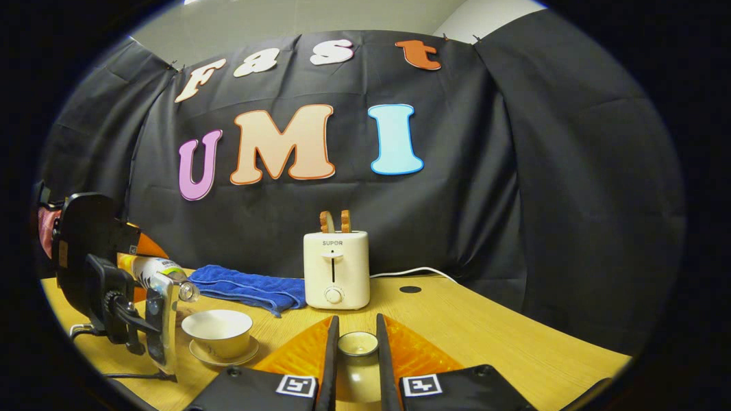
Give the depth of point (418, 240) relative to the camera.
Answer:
27.3 inches
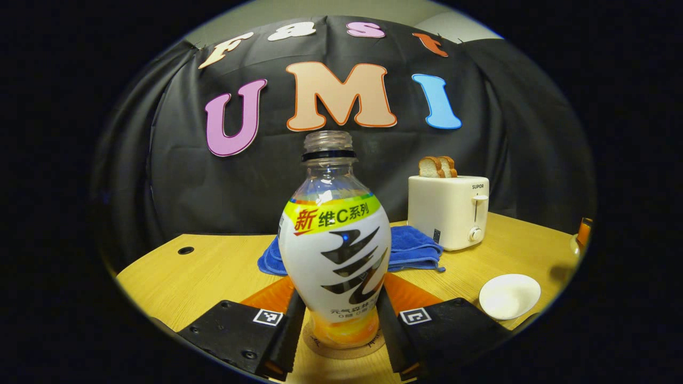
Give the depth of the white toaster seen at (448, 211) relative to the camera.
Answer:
11.2 inches
